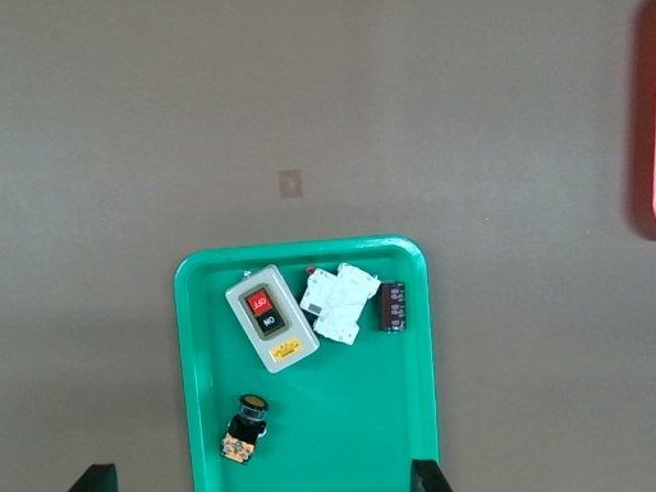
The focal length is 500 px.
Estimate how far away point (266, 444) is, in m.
0.553
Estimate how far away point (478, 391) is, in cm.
54.7
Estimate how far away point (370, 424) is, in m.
0.550
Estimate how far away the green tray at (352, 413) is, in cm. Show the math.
Real size ~ 26.1 cm
Opposite edges: (187, 404), (433, 385)
Size in the image = sqrt((433 - 187)**2 + (404 - 385)**2) = 247 px
Depth = focal length * real size / size in the image = 500 * 26.1 / 247 = 52.8 cm
